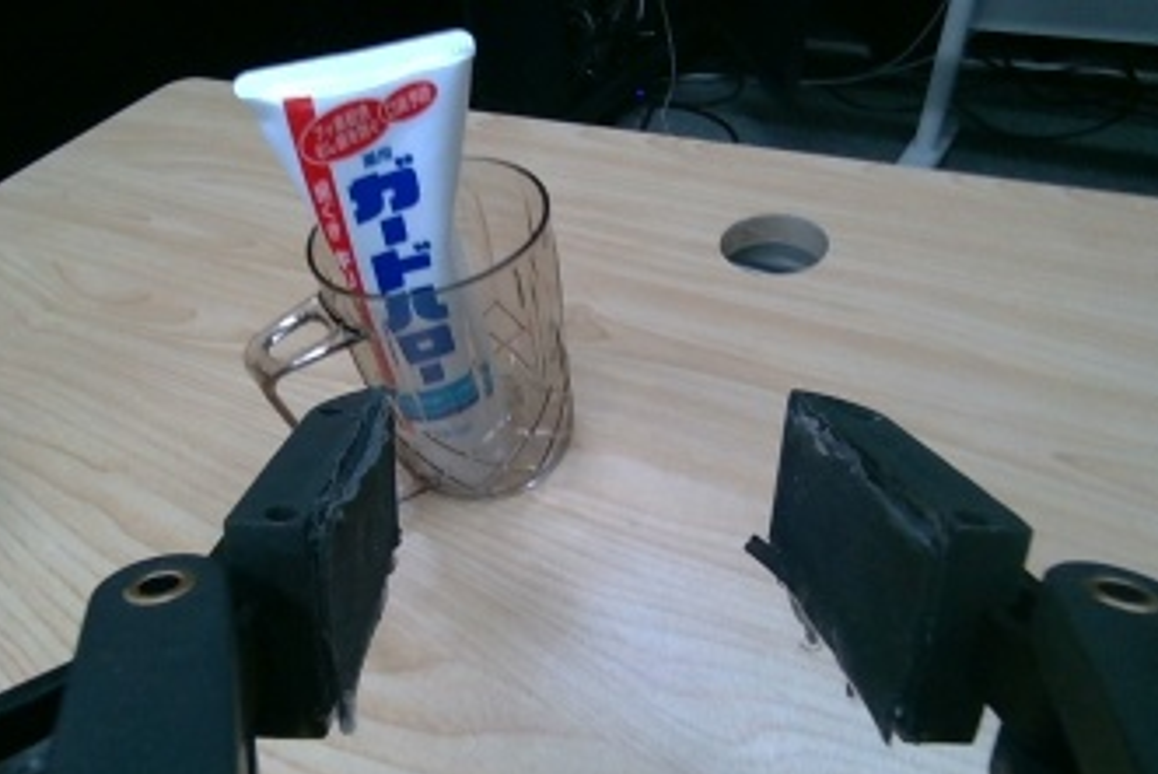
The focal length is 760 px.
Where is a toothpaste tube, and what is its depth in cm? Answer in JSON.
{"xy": [362, 110], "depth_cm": 19.2}
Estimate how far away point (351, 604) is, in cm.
8.1
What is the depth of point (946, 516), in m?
0.071
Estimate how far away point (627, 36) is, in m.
1.747
